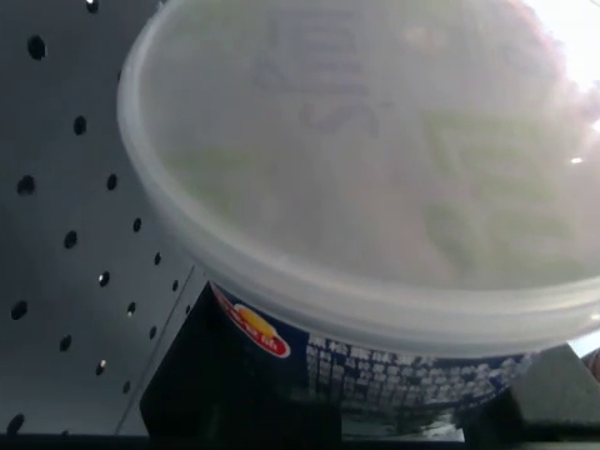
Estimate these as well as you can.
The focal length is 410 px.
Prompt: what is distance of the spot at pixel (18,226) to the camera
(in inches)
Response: Looks like 4.5 inches.

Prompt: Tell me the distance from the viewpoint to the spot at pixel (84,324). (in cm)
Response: Somewhere near 14.3 centimeters.

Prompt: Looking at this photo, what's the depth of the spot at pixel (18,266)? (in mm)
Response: Roughly 115 millimeters from the viewpoint.

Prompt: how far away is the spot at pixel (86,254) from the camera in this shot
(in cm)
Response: 14.2 centimeters or so.

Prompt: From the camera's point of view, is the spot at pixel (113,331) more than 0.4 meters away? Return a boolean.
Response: False

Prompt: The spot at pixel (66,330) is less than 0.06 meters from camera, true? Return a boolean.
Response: False

